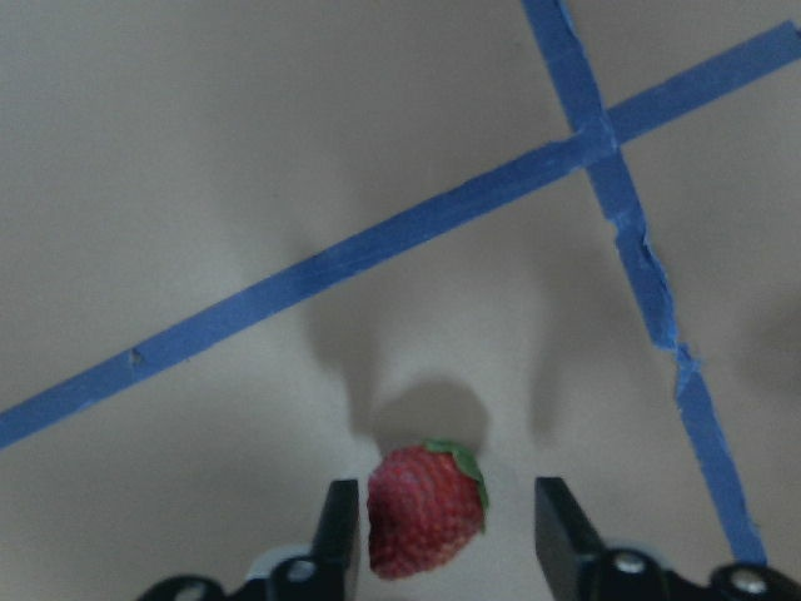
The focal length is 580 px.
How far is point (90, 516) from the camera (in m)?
0.18
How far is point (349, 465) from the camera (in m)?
0.17
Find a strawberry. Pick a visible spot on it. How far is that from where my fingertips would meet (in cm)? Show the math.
Where the fingertips would meet: at (446, 511), depth: about 16.0 cm
Strawberry: at (427, 501), depth: about 15.4 cm
Ahead = object depth - fingertip depth = 15.4 - 16.0 = -0.6 cm
Right of the fingertips: about -0.6 cm
Down from the fingertips: about -0.5 cm
Distance = sqrt(ahead^2 + right^2 + down^2) = sqrt((-0.6)^2 + (-0.6)^2 + (-0.5)^2) = 1.0 cm
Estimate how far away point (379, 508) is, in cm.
15.7
